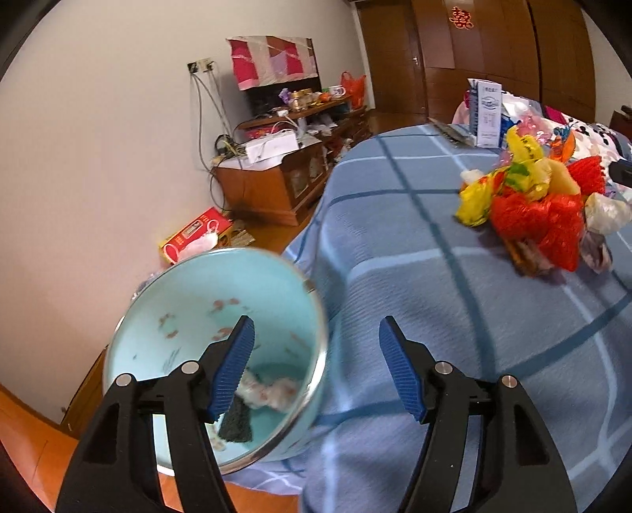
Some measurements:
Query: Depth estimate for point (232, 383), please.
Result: 8.0 centimeters
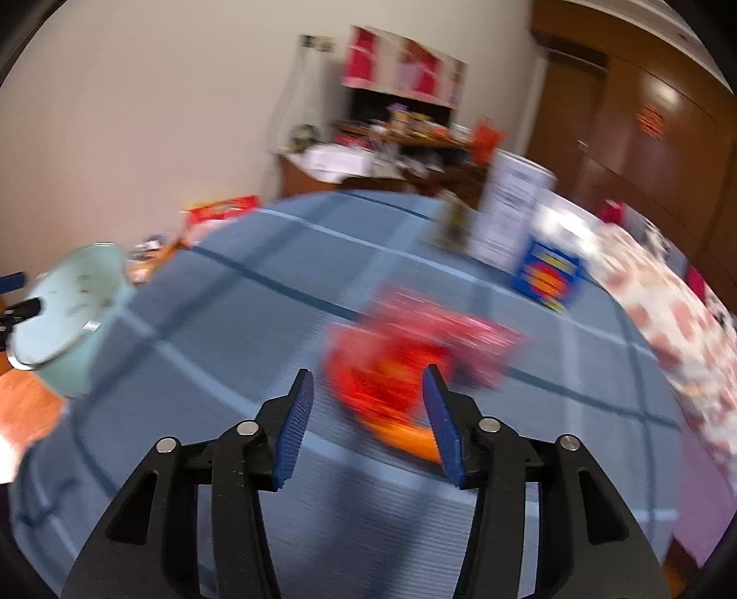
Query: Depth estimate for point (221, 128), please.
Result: 101.8 centimeters
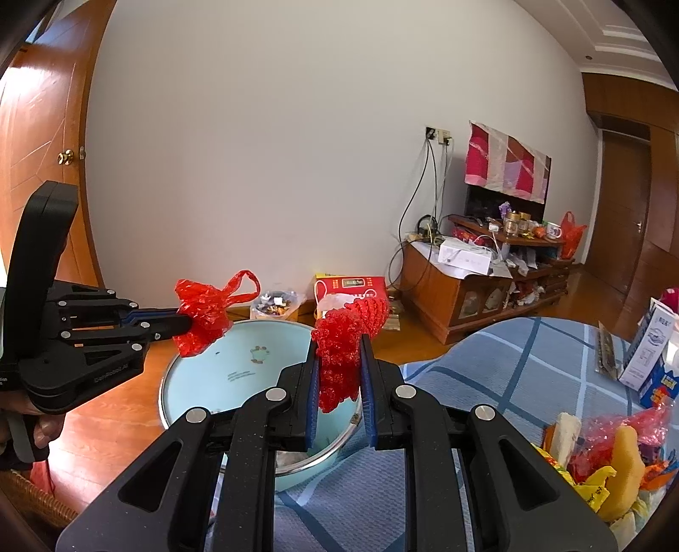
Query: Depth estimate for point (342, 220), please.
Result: 132.0 centimeters
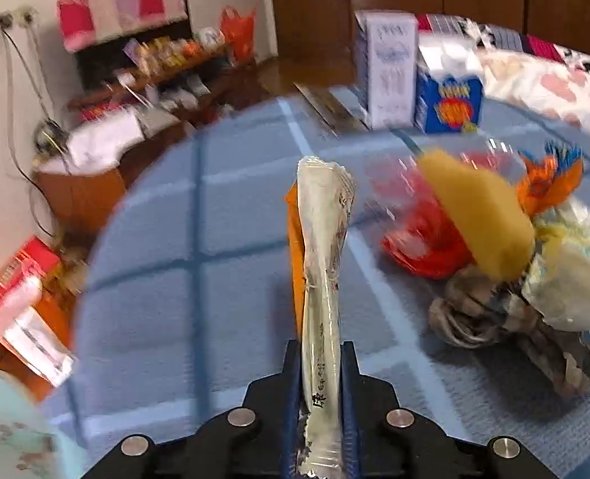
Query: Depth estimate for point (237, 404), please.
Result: 14.4 centimeters
